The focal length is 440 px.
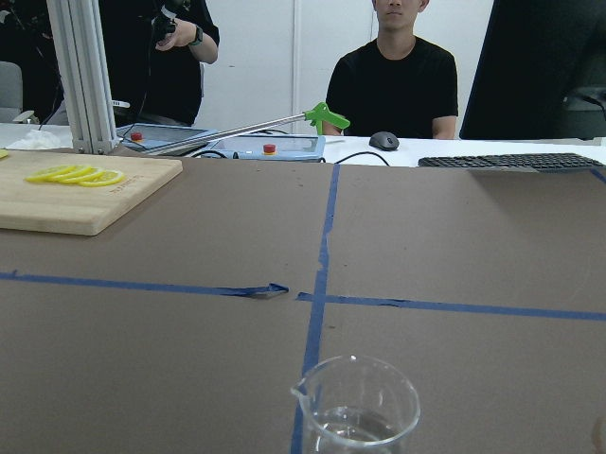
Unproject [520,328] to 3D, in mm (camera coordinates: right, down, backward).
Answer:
(162, 77, -327)

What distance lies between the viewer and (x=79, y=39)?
0.651m

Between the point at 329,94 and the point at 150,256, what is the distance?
1391 millimetres

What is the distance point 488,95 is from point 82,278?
64.9 cm

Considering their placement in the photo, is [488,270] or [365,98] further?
[365,98]

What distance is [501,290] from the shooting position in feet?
1.231

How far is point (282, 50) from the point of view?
96.74 inches

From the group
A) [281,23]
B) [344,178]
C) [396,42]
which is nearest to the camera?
[344,178]

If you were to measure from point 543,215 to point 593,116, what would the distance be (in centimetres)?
37.7

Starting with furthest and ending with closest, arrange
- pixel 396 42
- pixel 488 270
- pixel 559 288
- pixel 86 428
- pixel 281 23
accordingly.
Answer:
pixel 281 23, pixel 396 42, pixel 488 270, pixel 559 288, pixel 86 428

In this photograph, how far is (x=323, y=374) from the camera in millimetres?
280

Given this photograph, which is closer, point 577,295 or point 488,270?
point 577,295

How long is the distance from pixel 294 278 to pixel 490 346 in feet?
0.540

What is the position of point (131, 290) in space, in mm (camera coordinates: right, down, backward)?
(-144, 54, -363)

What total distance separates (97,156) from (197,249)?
33.9cm

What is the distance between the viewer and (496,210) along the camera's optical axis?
546mm

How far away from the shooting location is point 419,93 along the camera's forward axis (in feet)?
5.157

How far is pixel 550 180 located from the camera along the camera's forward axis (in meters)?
0.664

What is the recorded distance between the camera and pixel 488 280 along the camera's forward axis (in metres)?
0.391

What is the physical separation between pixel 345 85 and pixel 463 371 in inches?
58.61

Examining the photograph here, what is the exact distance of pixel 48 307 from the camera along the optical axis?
34.0 centimetres

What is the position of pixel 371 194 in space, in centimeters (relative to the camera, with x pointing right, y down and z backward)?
(9.1, -4.2, -59.1)
